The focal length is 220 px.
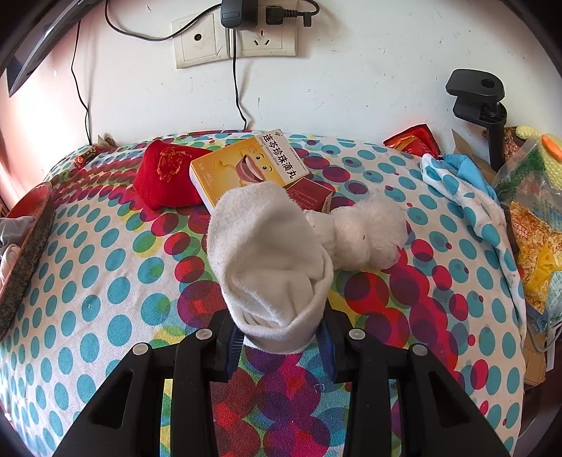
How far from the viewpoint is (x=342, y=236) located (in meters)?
0.122

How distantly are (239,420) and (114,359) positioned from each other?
9.3 cm

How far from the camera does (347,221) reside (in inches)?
4.85

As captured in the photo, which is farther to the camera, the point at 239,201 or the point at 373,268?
the point at 373,268

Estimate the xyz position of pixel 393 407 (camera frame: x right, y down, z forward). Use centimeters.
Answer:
(6.4, 9.5, 8.1)

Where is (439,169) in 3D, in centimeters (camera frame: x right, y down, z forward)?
(18.1, -7.8, 18.7)

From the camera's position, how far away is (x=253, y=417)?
8.5 cm

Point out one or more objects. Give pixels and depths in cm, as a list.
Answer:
- red pouch (165, 179): 16.3 cm
- polka-dot cloth (105, 281): 13.5 cm
- white sock (270, 260): 7.8 cm
- yellow box (246, 165): 15.7 cm

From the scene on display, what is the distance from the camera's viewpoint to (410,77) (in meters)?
0.183

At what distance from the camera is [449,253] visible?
148 mm

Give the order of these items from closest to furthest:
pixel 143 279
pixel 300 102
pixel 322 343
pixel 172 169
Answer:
pixel 322 343, pixel 143 279, pixel 172 169, pixel 300 102

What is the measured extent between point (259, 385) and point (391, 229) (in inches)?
4.70

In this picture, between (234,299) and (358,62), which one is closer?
(234,299)

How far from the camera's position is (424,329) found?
4.34 inches

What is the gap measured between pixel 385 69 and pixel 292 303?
0.291 m

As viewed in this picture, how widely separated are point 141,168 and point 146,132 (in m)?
0.214

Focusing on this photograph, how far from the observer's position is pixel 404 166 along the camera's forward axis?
0.235 meters

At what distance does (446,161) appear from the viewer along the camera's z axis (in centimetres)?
24.0
